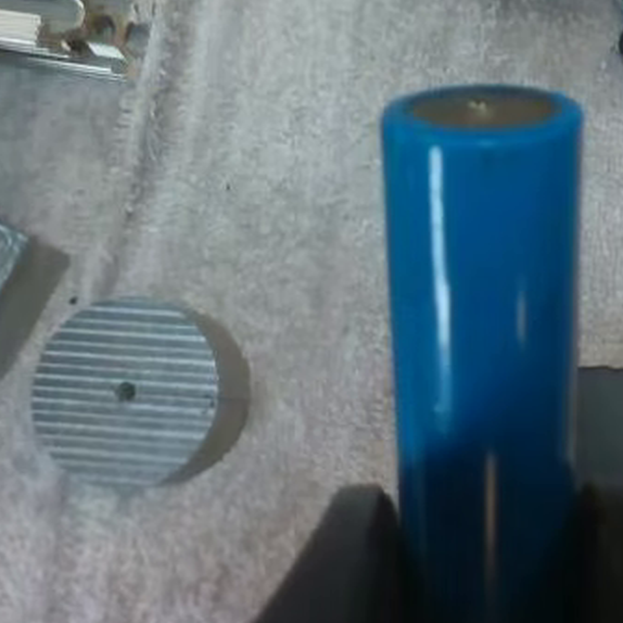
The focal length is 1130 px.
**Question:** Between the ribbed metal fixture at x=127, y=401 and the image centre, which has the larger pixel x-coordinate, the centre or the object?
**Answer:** the centre

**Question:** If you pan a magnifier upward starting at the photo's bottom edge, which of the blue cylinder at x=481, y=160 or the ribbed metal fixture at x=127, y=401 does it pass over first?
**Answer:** the ribbed metal fixture

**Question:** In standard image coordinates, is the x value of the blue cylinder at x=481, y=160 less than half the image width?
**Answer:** no

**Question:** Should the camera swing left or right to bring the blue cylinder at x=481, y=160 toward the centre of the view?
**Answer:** right

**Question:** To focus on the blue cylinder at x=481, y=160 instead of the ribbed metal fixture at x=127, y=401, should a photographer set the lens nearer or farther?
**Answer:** nearer

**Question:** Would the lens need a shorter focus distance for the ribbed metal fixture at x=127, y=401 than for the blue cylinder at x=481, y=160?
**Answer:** no

